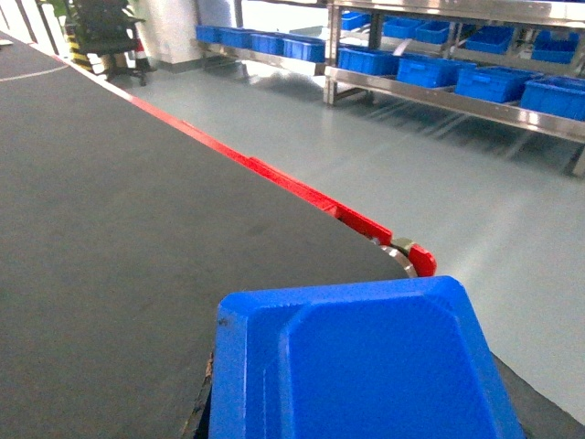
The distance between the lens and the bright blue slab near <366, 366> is 65 mm.
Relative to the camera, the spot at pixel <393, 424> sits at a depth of 62 mm.
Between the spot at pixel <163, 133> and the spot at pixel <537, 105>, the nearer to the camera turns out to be the spot at pixel <163, 133>.
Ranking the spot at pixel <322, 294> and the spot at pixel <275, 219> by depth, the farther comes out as the spot at pixel <275, 219>.
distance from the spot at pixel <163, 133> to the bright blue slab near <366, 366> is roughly 848 mm
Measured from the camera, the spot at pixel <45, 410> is 309 mm away.
